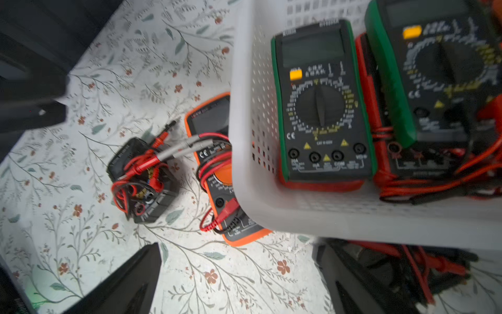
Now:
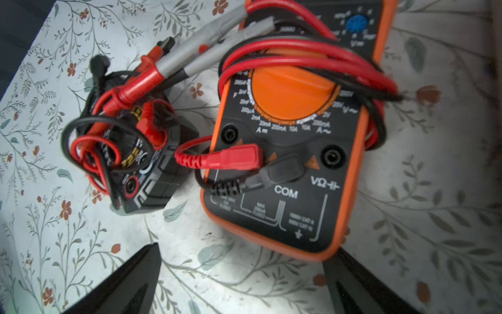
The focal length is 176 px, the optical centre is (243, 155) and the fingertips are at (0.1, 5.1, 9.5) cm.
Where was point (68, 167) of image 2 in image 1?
[79, 182]
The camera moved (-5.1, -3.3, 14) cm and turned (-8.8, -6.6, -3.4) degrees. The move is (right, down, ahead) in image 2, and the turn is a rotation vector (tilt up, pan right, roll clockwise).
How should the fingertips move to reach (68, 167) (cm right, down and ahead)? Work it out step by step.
In image 1: (79, 182)
Lens distortion: small
With the camera's turn undone = (79, 182) rotated by (8.8, 6.6, 3.4) degrees = (114, 145)
Shift in x = 114 − 68 = 46 px
Pixels from centre = 114 − 243 = -129 px
Depth = (focal length × move right − pixels from centre × move ahead) ÷ shift = (176 × (-5.1) − (-129) × 14) ÷ 46 = (-897.6 − (-1806)) ÷ 46 = 908.4 ÷ 46 = 19.7 cm
Right of the camera = (x − centre x) × depth ÷ focal length = (68 − 243) × 19.7 ÷ 176 = -19.6 cm
Down from the camera = (y − centre y) × depth ÷ focal length = (167 − 155) × 19.7 ÷ 176 = 1.3 cm
Offset = (right, down, depth) − fingertips = (-19.6, 1.3, 19.7) − (0.1, 5.1, 9.5) = (-19.7, -3.8, 10.2) cm
Between the fingers? no
